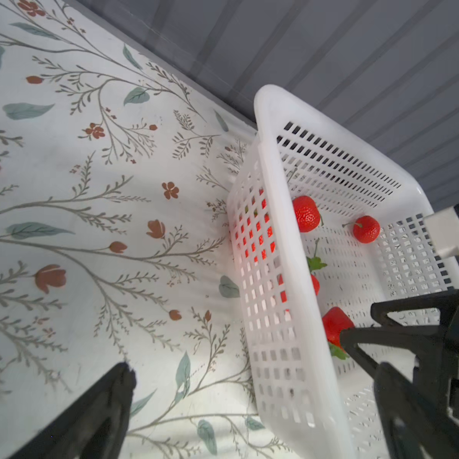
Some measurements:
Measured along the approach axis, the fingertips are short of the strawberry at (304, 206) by 198 mm.
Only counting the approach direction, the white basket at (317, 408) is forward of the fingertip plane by 6 mm.
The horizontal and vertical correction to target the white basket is 29 mm right and 31 mm down.
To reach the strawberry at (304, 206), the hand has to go right.
